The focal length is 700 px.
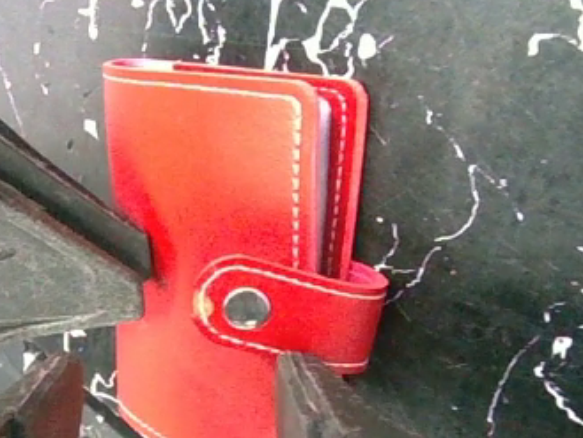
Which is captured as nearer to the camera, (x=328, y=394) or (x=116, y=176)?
(x=328, y=394)

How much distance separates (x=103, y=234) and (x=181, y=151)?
0.106 feet

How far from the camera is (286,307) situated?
0.152 m

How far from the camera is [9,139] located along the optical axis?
17.1 centimetres

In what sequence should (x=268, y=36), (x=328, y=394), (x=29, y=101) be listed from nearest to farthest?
(x=328, y=394), (x=268, y=36), (x=29, y=101)

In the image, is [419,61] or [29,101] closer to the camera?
[419,61]

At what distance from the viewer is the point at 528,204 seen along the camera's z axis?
0.140 metres

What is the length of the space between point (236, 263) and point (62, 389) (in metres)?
0.051

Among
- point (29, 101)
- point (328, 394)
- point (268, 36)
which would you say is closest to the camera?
point (328, 394)

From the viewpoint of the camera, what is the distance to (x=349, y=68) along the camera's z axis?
157mm

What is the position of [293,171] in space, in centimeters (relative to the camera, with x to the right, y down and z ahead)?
(0.0, -1.0, 14.5)

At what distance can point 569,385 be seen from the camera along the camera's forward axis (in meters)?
0.142

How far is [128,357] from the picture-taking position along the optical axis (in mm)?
197

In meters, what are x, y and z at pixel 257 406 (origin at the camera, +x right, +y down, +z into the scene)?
(-0.008, 0.045, 0.163)

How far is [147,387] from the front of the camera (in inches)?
7.52

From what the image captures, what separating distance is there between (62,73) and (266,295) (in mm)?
111

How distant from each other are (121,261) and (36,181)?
2.9 cm

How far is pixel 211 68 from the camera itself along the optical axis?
175 mm

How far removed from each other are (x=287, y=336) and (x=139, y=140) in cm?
6.1

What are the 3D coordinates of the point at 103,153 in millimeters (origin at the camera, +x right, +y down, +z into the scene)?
(-58, -20, 213)

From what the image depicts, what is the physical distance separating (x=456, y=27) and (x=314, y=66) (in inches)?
1.32

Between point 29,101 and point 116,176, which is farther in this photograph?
point 29,101

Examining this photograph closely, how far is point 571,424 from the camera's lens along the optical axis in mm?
144
